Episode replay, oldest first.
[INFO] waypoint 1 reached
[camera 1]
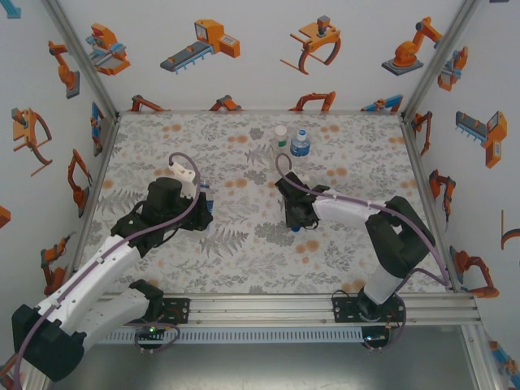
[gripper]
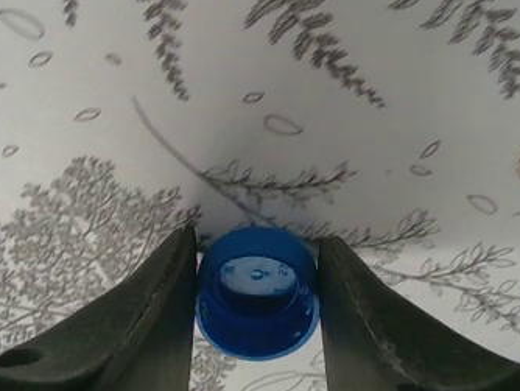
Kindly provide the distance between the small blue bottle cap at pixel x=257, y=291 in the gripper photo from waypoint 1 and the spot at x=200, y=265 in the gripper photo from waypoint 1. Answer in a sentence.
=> I'd say 0.015 meters.
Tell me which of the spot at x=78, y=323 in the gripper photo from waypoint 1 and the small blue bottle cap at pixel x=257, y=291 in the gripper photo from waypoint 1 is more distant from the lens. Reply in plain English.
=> Probably the small blue bottle cap at pixel x=257, y=291 in the gripper photo from waypoint 1.
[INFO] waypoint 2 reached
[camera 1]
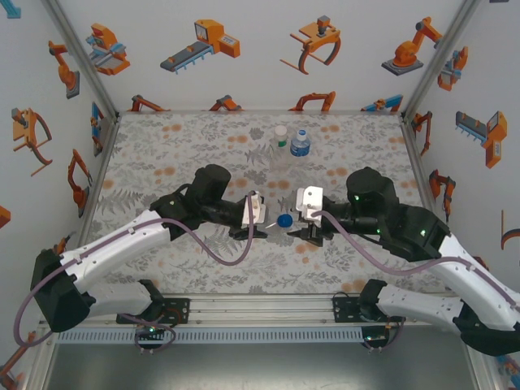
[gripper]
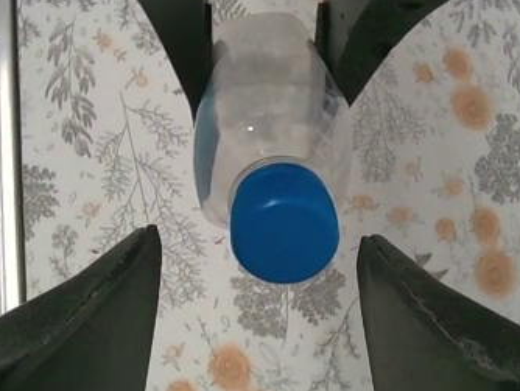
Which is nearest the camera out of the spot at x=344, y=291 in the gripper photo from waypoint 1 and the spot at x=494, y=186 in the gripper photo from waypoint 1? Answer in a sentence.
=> The nearer one is the spot at x=344, y=291 in the gripper photo from waypoint 1.
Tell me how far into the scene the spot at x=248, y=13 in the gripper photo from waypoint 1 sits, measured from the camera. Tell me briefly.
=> About 0.125 meters from the camera.
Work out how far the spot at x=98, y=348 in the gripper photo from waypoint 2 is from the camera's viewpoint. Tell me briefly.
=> Approximately 0.095 meters.
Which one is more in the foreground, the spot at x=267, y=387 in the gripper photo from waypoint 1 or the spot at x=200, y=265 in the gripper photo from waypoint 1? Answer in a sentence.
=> The spot at x=200, y=265 in the gripper photo from waypoint 1 sits closer.
